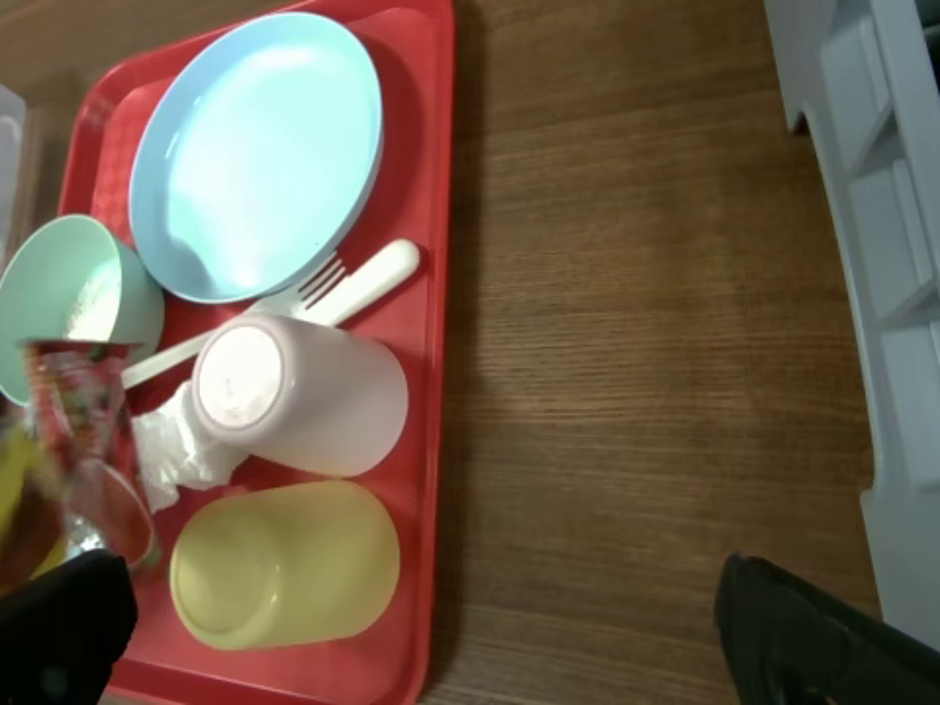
left or right from the gripper to the yellow cup at (284, 564): left
EE vertical move in image to aim at the red tray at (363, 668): down
fingertip-to-plate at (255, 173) lateral offset (meters; positive means right): -0.107
the white cup at (298, 384) side-to-side offset from the gripper axis (meters; count right as positive): -0.050
the red tray approach depth from the gripper tips (meters): 0.138
the red tray lateral position vs fingertips (meters; count right as positive): -0.030
